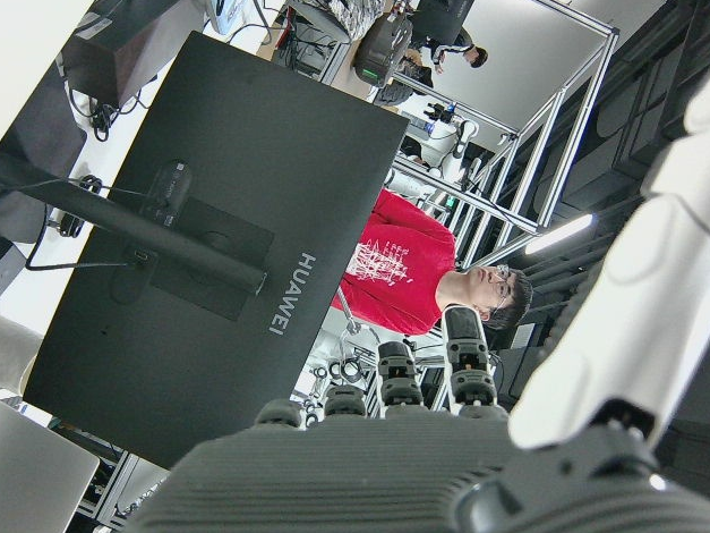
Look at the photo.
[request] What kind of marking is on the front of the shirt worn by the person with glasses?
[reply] It has a white printed design on the chest.
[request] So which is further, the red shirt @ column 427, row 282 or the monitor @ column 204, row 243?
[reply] red shirt
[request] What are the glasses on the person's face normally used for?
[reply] They are normally used to help someone see more clearly.
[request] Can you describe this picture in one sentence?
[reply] In a tilted view of a lab or workshop, a robot hand reaches in near the back of a black screen, with a person wearing glasses and metal frames beyond it.
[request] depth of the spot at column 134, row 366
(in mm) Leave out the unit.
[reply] 654
